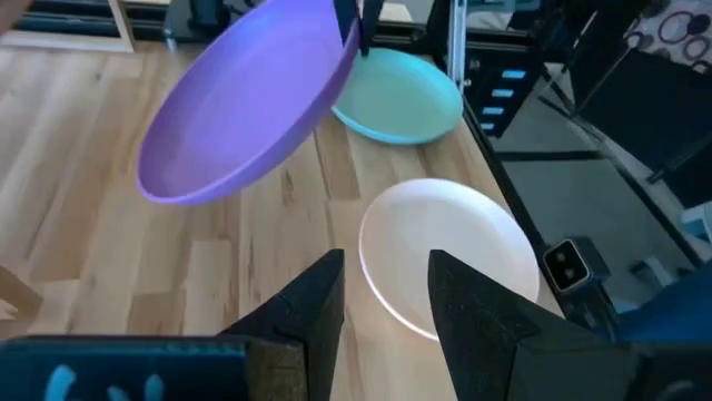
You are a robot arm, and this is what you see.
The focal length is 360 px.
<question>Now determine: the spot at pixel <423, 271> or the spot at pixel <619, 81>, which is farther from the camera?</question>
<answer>The farther one is the spot at pixel <619, 81>.</answer>
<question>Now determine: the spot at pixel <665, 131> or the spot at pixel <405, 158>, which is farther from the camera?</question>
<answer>The farther one is the spot at pixel <665, 131>.</answer>
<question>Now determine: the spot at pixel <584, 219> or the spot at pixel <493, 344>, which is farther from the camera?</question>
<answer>The farther one is the spot at pixel <584, 219>.</answer>
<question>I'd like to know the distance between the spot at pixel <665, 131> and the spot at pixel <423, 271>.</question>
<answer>They're about 220.6 cm apart.</answer>
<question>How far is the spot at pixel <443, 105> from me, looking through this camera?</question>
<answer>I'd estimate 52.0 cm.</answer>
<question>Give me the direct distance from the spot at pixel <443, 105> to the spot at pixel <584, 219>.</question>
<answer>I'd say 144.3 cm.</answer>
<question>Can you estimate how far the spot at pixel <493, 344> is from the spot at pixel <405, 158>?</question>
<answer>The distance is about 41.0 cm.</answer>
